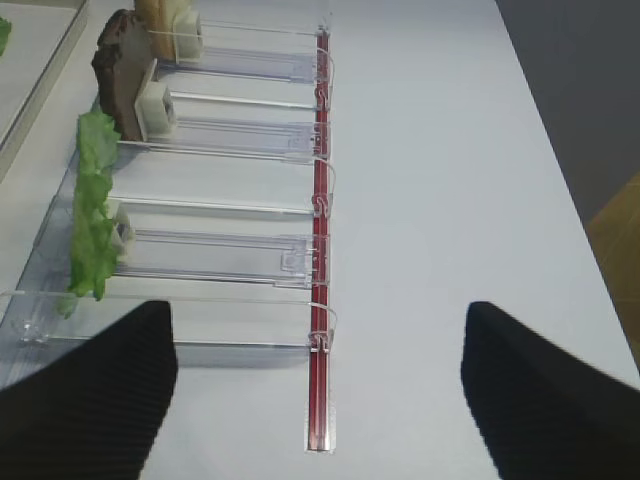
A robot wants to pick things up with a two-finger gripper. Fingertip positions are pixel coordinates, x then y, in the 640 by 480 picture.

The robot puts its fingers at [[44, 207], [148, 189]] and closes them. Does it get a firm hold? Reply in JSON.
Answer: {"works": true}

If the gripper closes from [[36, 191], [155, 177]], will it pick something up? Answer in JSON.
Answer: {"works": true}

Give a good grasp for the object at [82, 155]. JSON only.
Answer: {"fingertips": [[54, 200], [138, 189]]}

